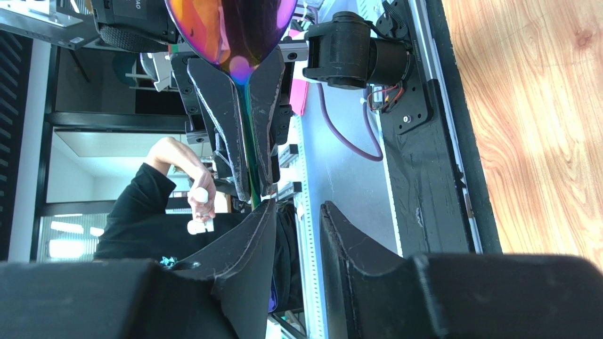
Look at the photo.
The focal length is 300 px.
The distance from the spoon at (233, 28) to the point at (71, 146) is 4.74 m.
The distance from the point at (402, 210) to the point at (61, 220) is 4.25 m.
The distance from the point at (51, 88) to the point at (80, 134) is 0.69 m.
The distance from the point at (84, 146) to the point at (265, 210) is 4.66 m.
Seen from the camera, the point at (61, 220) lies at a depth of 3.51 m.
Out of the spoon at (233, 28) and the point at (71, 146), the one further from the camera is the point at (71, 146).
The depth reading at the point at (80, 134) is 3.77 m.
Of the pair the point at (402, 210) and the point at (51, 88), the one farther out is the point at (51, 88).
